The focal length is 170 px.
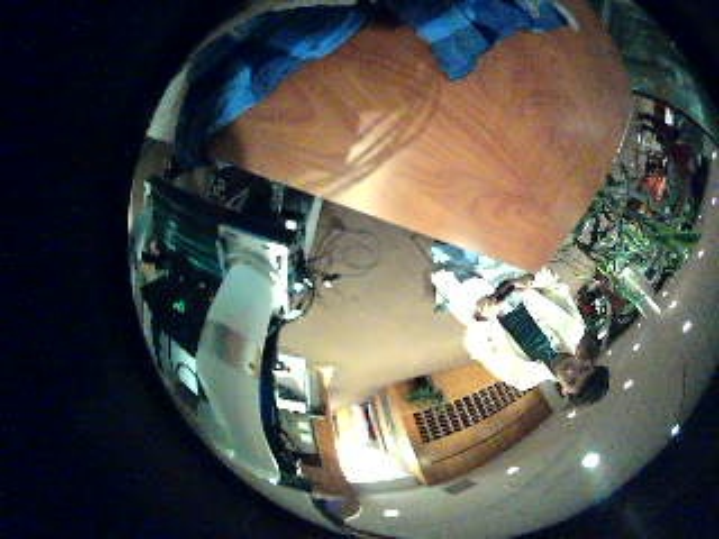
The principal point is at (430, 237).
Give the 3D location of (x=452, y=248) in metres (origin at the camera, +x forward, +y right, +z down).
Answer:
(0.488, 0.062, 0.032)

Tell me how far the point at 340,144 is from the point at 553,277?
37.14 inches

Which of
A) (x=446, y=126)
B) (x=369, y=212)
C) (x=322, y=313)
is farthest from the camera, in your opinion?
(x=322, y=313)

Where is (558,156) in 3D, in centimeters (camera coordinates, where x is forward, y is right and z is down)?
(18.9, 18.0, -11.6)

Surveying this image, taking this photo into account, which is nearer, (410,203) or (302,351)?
(410,203)

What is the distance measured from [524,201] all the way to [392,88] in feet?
0.677

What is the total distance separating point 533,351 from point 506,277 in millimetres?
407

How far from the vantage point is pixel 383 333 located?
1.675 metres

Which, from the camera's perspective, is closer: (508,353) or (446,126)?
(446,126)

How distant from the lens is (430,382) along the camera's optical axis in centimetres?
330.1

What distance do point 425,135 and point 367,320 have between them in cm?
170.0

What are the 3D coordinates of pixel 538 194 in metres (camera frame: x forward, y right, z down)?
(0.215, 0.154, -0.062)

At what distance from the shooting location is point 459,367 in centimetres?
368.0

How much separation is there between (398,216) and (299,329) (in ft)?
6.374

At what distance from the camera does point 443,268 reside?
50.0cm

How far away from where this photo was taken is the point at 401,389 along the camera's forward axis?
301.5 centimetres

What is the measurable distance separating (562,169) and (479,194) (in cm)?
15.6

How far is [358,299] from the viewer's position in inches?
49.83

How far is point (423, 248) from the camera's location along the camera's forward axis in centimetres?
113.7

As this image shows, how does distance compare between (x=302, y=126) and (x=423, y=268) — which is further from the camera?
(x=423, y=268)

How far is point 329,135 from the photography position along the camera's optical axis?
4.34 inches

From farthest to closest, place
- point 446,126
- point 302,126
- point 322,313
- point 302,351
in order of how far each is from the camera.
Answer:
point 302,351
point 322,313
point 446,126
point 302,126

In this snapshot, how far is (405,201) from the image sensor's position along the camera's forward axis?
0.164 m
